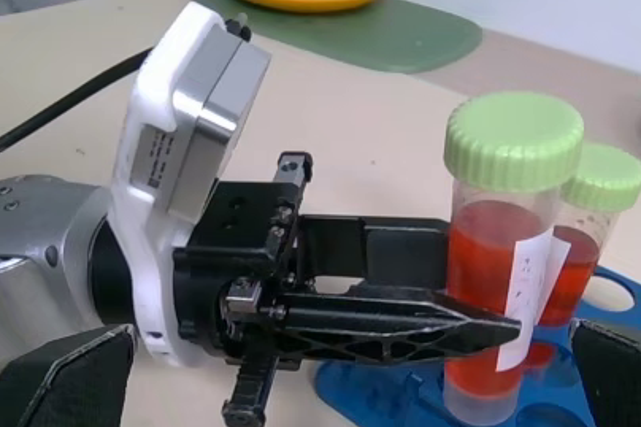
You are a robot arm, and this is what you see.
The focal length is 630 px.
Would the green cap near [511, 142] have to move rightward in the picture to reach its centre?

No.

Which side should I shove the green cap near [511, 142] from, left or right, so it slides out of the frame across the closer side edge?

Left.

